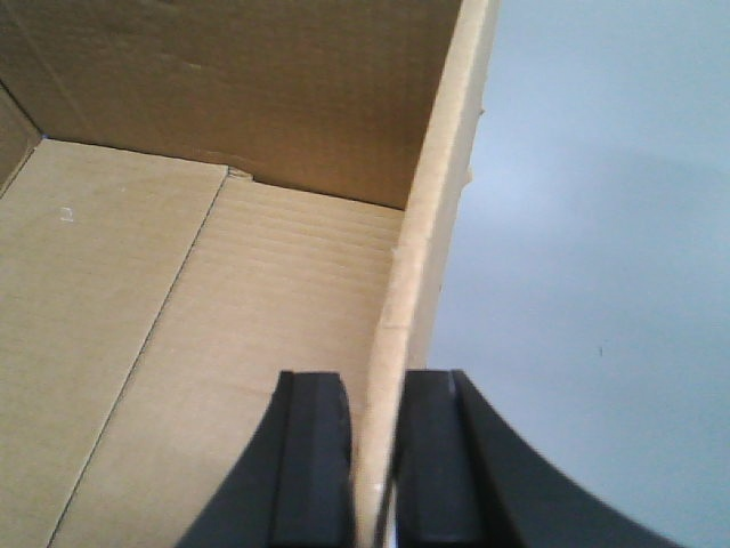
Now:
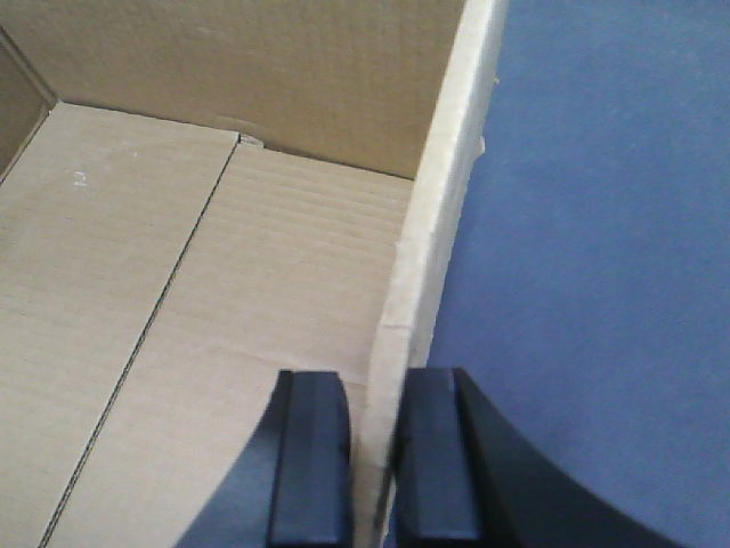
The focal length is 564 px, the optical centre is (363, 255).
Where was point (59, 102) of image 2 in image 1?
[44, 138]
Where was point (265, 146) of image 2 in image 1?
[254, 179]
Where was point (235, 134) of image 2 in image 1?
[224, 167]
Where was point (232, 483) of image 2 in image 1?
on the gripper
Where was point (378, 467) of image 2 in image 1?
moved
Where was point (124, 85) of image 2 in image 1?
[112, 121]
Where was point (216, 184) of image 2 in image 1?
[206, 221]
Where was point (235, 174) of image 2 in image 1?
[226, 211]
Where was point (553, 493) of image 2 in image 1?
on the gripper
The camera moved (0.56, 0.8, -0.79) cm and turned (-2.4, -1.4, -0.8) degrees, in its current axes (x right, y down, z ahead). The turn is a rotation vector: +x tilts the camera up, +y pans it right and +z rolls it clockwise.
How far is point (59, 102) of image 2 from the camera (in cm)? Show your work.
Same point in image 1: (44, 138)
Lens distortion: small
Corrected for the turn = (44, 138) rotated by (2.4, 1.4, 0.8) degrees = (61, 111)
Shift in y = 111 - 102 = 9 px, too small to triangulate
Estimated depth ≈ 39.5 cm
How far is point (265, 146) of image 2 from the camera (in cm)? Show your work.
Same point in image 1: (254, 179)
Lens distortion: small
Corrected for the turn = (254, 179) rotated by (2.4, 1.4, 0.8) degrees = (269, 154)
Shift in y = 154 - 146 = 8 px, too small to triangulate
Estimated depth ≈ 36.6 cm
